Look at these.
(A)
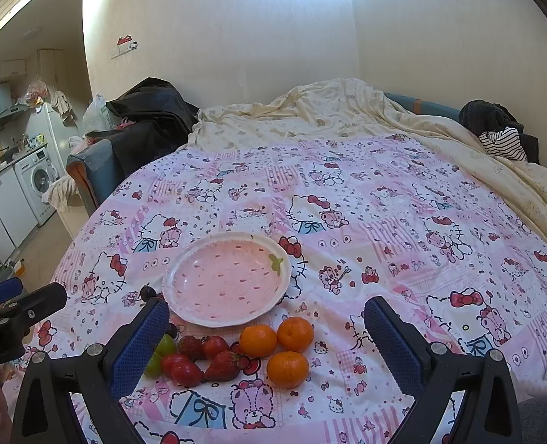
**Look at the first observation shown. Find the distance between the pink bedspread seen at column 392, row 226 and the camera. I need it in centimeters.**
40.0

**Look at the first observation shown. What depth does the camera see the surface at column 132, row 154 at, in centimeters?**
74.5

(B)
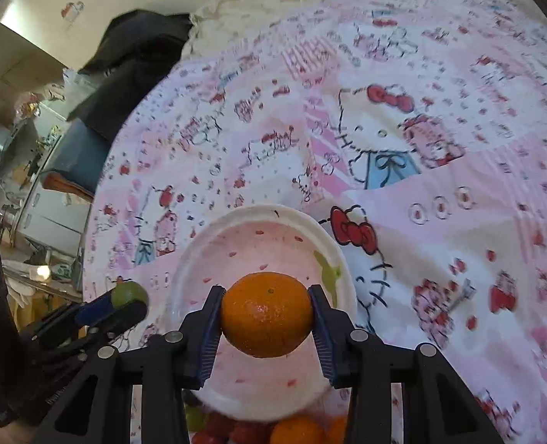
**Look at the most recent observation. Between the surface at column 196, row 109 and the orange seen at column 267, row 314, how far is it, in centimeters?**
42.6

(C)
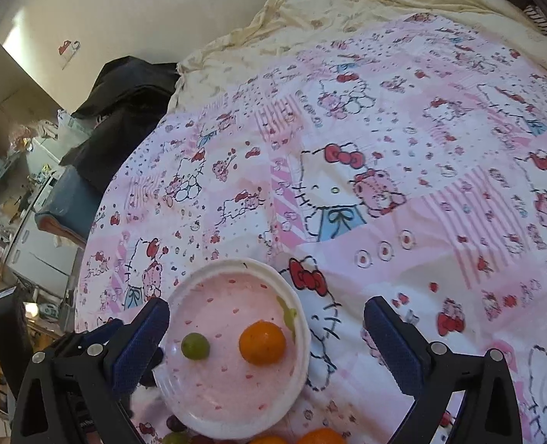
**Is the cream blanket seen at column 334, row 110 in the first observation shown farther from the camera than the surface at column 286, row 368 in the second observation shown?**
yep

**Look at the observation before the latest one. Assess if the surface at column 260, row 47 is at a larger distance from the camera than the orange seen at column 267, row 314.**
yep

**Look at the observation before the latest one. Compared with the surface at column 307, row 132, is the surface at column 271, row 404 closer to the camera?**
yep

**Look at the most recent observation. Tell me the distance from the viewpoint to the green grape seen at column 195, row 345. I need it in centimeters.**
22.2

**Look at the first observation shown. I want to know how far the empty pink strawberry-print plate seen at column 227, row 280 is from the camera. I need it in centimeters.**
36.5

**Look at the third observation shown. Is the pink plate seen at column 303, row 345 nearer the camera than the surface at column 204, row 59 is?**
yep

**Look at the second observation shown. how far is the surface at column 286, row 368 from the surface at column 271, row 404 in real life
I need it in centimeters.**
3.5

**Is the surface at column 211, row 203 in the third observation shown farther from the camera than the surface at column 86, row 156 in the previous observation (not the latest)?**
nope

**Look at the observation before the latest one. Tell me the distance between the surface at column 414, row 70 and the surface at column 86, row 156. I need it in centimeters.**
64.3

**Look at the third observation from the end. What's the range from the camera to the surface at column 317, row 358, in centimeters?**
23.5

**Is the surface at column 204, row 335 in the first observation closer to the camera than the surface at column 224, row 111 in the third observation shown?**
yep

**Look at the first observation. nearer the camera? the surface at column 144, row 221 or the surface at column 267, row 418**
surface at column 267, row 418

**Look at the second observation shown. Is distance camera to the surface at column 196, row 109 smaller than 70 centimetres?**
yep

